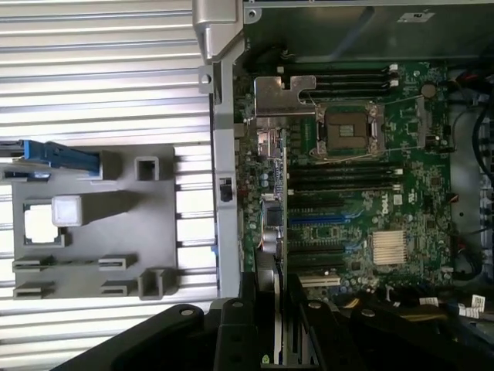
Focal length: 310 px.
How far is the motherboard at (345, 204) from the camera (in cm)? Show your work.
Physical size ~ 30.3 cm
Opposite edges: (340, 64), (349, 293)
Apparent size = sqrt((349 - 340)**2 + (293 - 64)**2) = 229 px
Distance from the camera = focal length * physical size / apparent size = 310 * 30.3 / 229 = 41.0 cm
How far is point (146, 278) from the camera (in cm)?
39.1
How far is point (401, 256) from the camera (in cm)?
40.3
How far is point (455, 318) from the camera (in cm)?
35.5
